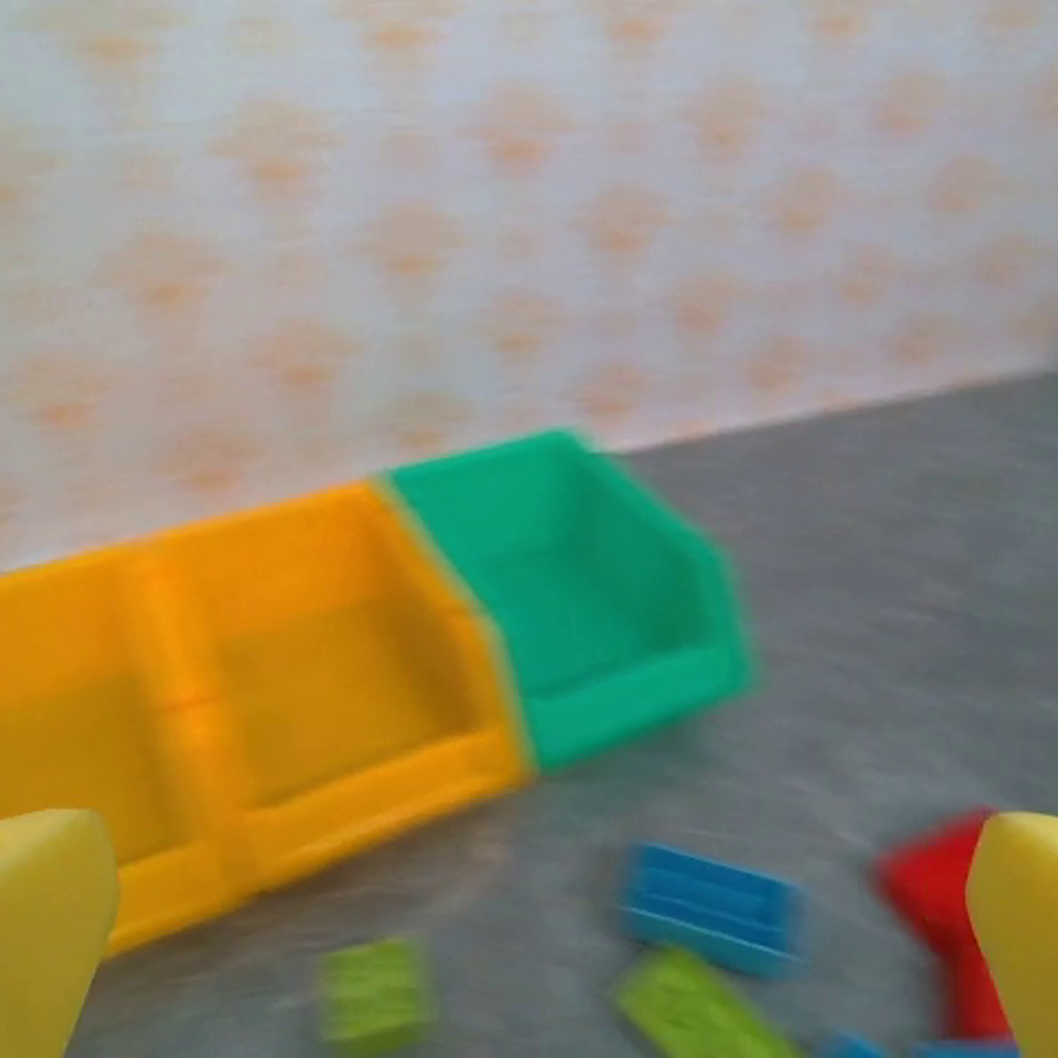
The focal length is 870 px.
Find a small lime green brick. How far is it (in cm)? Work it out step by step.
Location: (375, 990)
Opposite edges: (324, 1006), (426, 989)
Apparent size = sqrt((426 - 324)**2 + (1006 - 989)**2) = 103 px
Actual size ~ 3.6 cm
Depth = focal length * actual size / apparent size = 870 * 3.6 / 103 = 30.4 cm
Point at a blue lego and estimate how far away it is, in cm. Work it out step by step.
Location: (713, 909)
Opposite edges: (626, 887), (793, 934)
Apparent size = sqrt((793 - 626)**2 + (934 - 887)**2) = 173 px
Actual size ~ 6.4 cm
Depth = focal length * actual size / apparent size = 870 * 6.4 / 173 = 32.2 cm
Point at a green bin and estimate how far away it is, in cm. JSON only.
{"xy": [611, 600], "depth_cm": 49.5}
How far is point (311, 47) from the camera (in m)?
0.452
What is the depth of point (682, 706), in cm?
40.3
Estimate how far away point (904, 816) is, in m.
0.391
